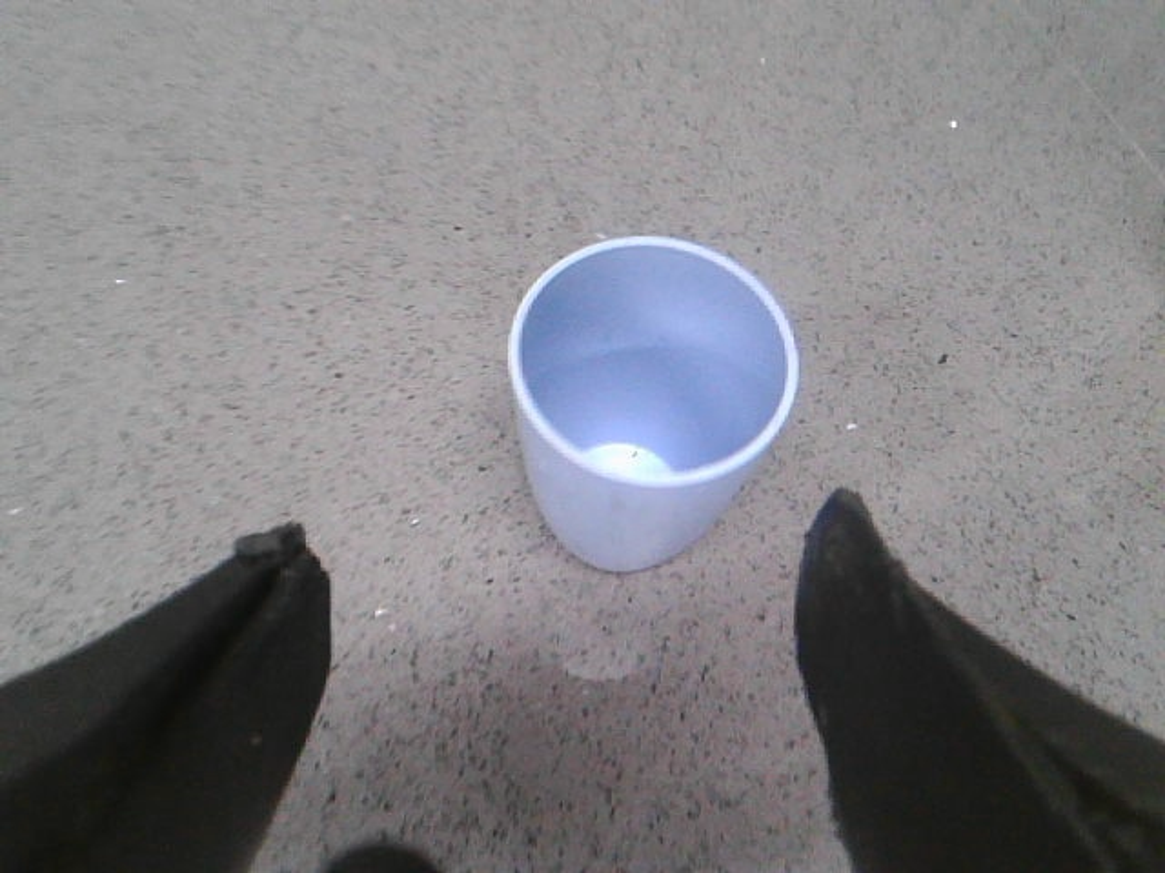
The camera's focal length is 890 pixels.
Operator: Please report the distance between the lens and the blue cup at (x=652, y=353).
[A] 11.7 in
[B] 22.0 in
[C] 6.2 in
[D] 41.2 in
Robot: [A]
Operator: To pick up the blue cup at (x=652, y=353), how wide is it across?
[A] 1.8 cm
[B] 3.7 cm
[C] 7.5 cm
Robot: [C]
